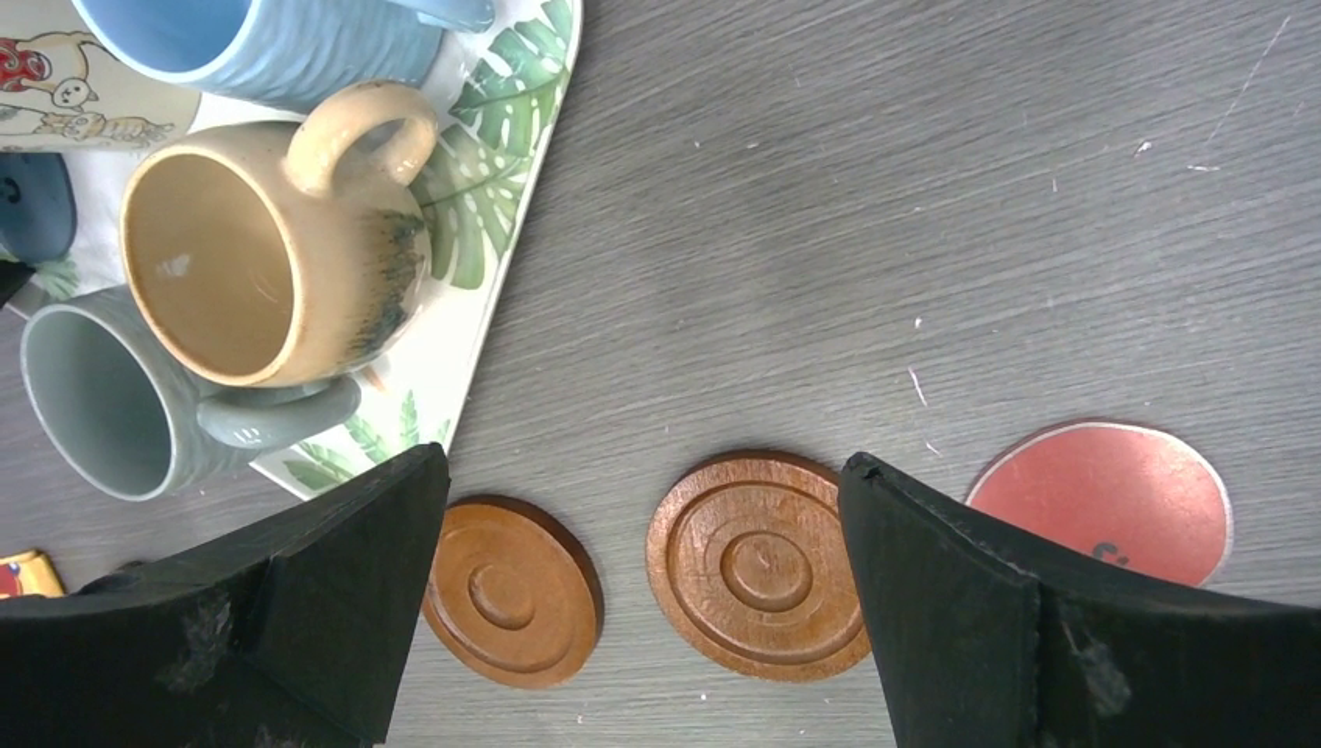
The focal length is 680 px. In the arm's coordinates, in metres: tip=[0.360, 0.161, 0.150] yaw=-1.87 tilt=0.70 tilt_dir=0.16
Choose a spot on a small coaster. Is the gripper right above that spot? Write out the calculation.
Small coaster: pixel (1103, 483)
Spot straight below the gripper: (763, 346)
Offset right in the picture: about 0.126 m
Offset up in the picture: about -0.044 m
Picture right, in the arm's axes = (cos(yaw), sin(yaw)) = (cos(-1.87), sin(-1.87)) = (-0.295, -0.956)
Picture up, in the arm's axes = (-sin(yaw), cos(yaw)) = (0.956, -0.295)
Move = offset right * picture right + offset up * picture up = 0.126 * (-0.295, -0.956) + (-0.044) * (0.956, -0.295) = (-0.079, -0.107) m
Goal = tip + move = (0.360, 0.161) + (-0.079, -0.107) = (0.281, 0.054) m
Length of the move = sqrt((-0.079)^2 + (-0.107)^2) = 0.133 m
Lined up (within 0.02 m)? 0.133 >= 0.02, so no
